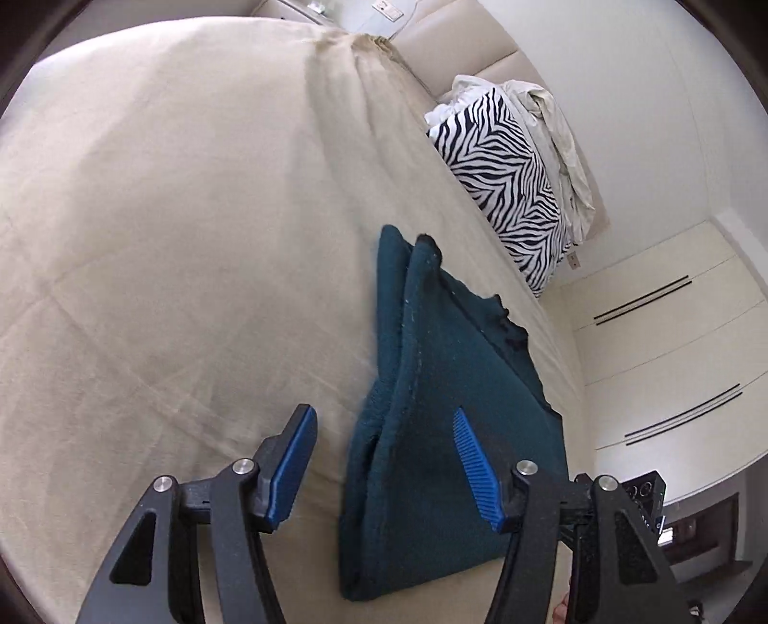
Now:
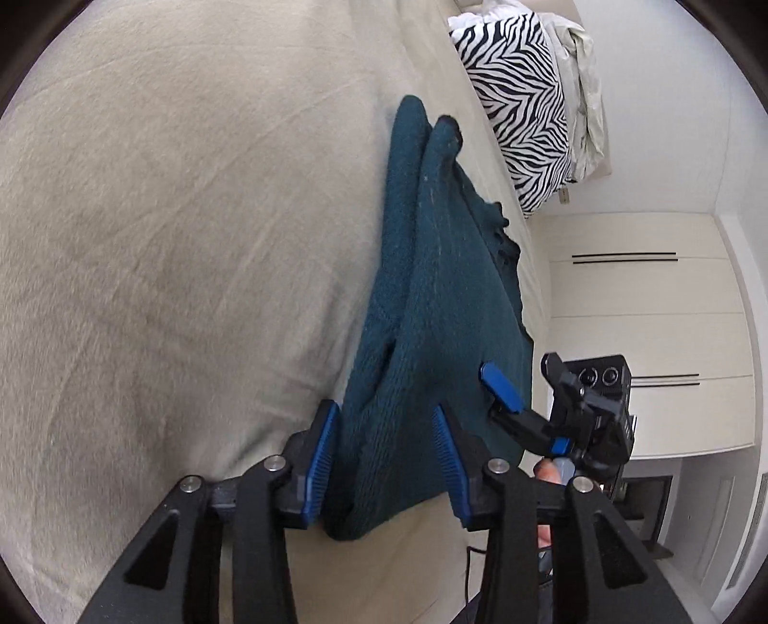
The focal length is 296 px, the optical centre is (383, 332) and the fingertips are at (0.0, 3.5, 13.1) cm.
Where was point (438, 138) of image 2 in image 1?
[417, 259]
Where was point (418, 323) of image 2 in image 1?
[396, 425]
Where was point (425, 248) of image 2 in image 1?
[406, 363]
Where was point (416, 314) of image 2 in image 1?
[394, 418]
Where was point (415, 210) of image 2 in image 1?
[401, 330]
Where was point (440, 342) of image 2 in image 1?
[428, 437]
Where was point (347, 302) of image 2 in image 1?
[351, 411]
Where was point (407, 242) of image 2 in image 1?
[395, 359]
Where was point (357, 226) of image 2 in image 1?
[354, 351]
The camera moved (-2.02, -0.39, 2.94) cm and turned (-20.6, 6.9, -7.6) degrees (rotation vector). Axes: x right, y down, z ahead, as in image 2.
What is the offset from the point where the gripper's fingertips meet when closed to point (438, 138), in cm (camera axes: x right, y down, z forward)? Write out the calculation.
Same point in image 1: (417, 259)
Lens distortion: too large to triangulate
Depth by eye: about 15.3 cm
Right of the camera: about 3.4 cm
Down from the camera: about -12.0 cm
Offset = (right, down, depth) - fingertips = (3.4, -12.0, 15.3) - (0.0, 3.5, 13.1) = (3.4, -15.5, 2.2) cm
Between the fingers? no
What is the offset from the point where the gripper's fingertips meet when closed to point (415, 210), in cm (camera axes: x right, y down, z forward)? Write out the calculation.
Same point in image 1: (401, 330)
Lens distortion: small
With the camera's turn undone = (401, 330) rotated by (20.6, -6.9, 7.6) degrees = (373, 219)
Parallax in x = 373 - 415 = -42 px
Pixels from centre = 373 - 383 = -10 px
Depth = (focal length * move right - pixels from centre * move ahead) / parallax = (296 * (-2.02) - (-10) * 2.94) / (-42) = (-597.92 - (-29.4)) / (-42) = -568.52 / (-42) = 13.5 cm
Right of the camera: about 1.5 cm
Down from the camera: about -6.0 cm
Offset = (right, down, depth) - fingertips = (1.5, -6.0, 13.5) - (0.0, 3.5, 13.1) = (1.5, -9.5, 0.4) cm
Between the fingers? no
